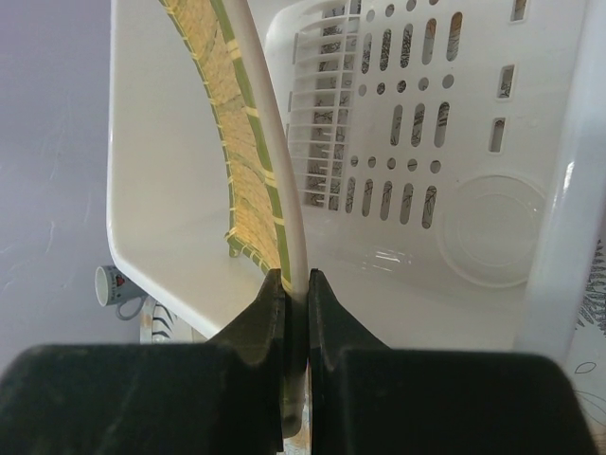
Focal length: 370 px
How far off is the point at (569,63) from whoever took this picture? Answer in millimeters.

200 mm

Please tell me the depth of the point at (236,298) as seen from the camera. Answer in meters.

0.243 m

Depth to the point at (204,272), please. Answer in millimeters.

280 mm

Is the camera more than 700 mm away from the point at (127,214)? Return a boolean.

False

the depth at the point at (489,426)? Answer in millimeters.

30 mm

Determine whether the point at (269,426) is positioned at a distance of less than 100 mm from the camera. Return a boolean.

True

